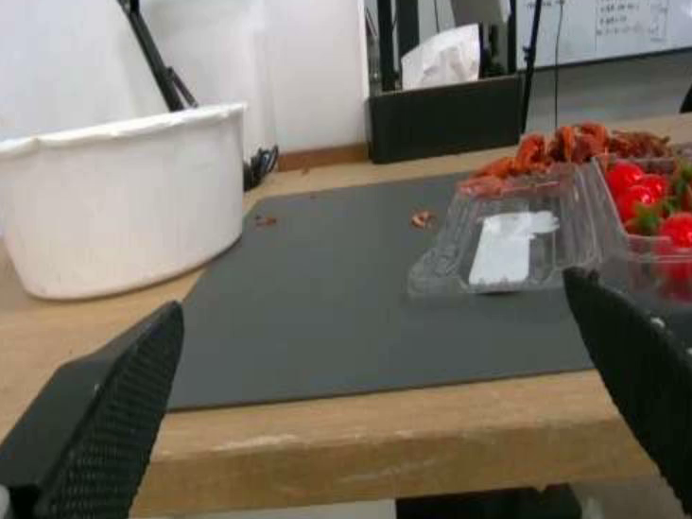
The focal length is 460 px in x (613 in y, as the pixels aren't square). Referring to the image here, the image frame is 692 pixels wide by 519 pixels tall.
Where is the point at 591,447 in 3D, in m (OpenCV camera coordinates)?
(0.091, 0.053, 0.174)

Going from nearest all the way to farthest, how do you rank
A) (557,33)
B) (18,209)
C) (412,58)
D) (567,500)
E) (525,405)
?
1. (525,405)
2. (18,209)
3. (412,58)
4. (567,500)
5. (557,33)

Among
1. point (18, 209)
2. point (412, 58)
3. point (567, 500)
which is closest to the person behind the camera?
point (18, 209)

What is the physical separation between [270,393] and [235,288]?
0.129 metres

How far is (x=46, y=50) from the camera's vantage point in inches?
30.31

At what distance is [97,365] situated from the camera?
0.088 meters

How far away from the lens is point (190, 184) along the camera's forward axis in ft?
1.138

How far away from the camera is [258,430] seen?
0.622 ft

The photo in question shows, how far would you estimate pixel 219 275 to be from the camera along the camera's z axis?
35.3 centimetres

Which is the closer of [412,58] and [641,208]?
[641,208]

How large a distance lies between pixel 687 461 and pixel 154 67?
716mm

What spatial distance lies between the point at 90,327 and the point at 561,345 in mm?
282

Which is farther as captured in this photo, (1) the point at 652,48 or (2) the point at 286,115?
(1) the point at 652,48

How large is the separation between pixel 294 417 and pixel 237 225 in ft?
0.812

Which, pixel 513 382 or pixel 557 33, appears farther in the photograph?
pixel 557 33

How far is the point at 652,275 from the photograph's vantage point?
222mm

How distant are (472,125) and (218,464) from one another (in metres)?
0.609

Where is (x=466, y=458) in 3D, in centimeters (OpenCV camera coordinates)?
(4.6, 5.7, 17.6)

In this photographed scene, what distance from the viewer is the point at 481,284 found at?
26.2cm

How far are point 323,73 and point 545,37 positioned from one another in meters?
2.142

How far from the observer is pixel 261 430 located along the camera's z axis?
18.9 cm

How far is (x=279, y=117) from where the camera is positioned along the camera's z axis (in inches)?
30.18

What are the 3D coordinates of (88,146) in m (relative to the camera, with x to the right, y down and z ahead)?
(-0.171, -0.056, 0.299)
